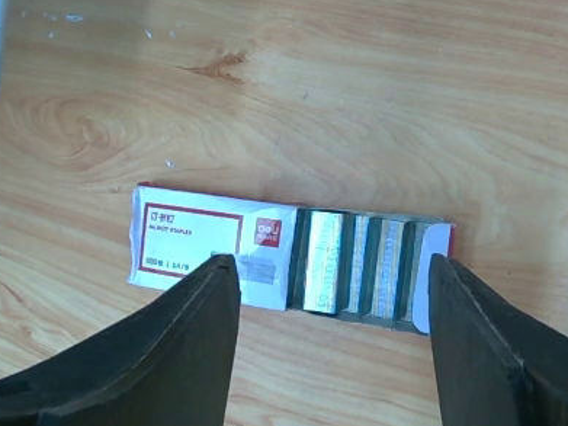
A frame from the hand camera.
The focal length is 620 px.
Tell me how far into the scene point (93, 18) sits, measured from the camera. [cm] Roughly is fine. Say it as you would aloud.

twenty-seven centimetres

quick q: point (225, 322) farther from cam than point (112, 86)? (yes/no)

no

Estimate how far from the lens point (132, 147) is. [cm] Roughly is fine. Say it as you would aloud.

twenty-six centimetres

So how far away from us is point (310, 157) in this picture? [cm] Roughly is fine. Say it as you would aloud.

twenty-three centimetres

How far is point (331, 166) from me, looking through this camera? [cm] Roughly is fine. Say it as you would aloud.

twenty-three centimetres

